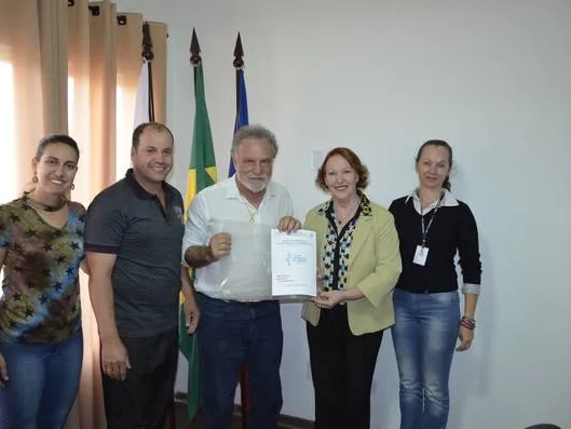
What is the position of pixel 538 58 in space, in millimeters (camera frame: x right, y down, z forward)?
(1298, -800, 2346)

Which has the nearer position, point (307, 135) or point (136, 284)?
point (136, 284)

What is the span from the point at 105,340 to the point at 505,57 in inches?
93.5

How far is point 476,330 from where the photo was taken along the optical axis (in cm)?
256

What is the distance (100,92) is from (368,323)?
192cm

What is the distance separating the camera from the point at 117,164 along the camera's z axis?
111 inches

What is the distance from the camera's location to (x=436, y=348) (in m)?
2.19

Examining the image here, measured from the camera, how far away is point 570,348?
238 centimetres

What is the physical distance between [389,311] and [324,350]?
35 centimetres

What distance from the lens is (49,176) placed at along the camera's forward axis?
5.66 feet

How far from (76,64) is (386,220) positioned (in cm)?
185

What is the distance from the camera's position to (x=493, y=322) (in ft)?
8.28

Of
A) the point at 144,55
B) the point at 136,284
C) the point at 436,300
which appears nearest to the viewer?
the point at 136,284

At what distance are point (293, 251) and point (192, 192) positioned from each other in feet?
3.68

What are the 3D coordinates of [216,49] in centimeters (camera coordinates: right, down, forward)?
(-49, -117, 321)

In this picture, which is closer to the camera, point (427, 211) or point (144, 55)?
point (427, 211)

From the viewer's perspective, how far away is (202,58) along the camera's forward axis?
10.7ft

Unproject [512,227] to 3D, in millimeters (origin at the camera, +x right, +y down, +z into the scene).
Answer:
(1220, 70, 2454)

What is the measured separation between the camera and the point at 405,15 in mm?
2619

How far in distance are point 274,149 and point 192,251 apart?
0.59 metres

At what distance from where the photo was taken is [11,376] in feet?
5.55

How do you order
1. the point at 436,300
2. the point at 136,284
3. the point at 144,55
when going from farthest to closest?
the point at 144,55
the point at 436,300
the point at 136,284

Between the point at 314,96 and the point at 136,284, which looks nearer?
the point at 136,284
